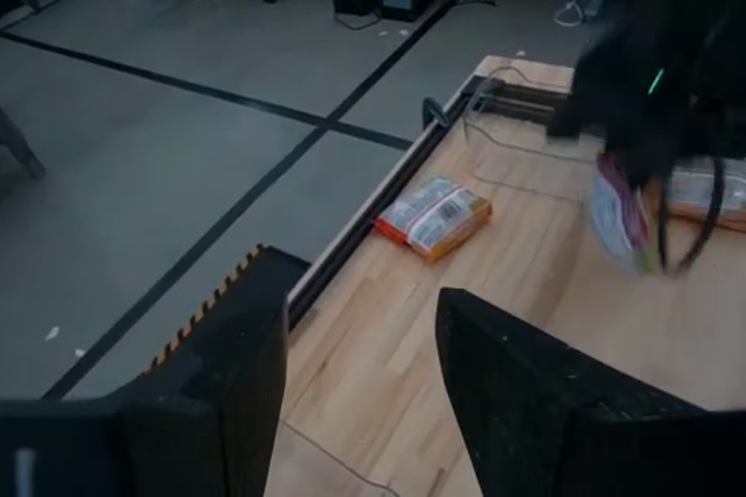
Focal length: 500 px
<question>For my lab report, what is the width of the packet at <432, 220> (inches)? Roughly is fine. Use a full sentence.</question>
<answer>Side to side, the width of the packet at <432, 220> is about 5 inches.</answer>
